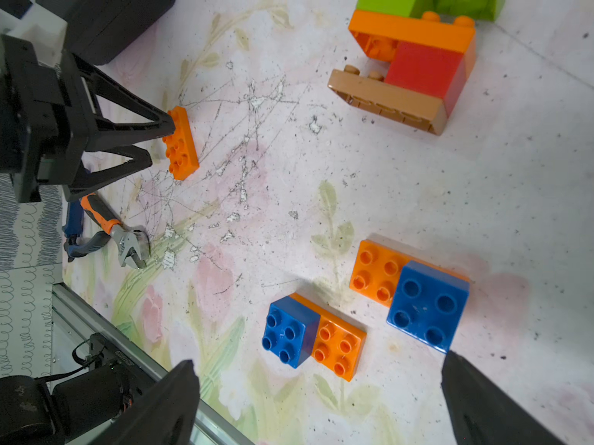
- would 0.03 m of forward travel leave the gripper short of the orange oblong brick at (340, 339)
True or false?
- True
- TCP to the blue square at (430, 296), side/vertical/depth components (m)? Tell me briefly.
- Approximately 0.055 m right, 0.001 m up and 0.038 m forward.
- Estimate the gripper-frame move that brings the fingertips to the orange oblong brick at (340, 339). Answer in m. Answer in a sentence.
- The hand-frame displacement from the fingertips to the orange oblong brick at (340, 339) is 0.014 m right, 0.056 m down and 0.062 m forward.
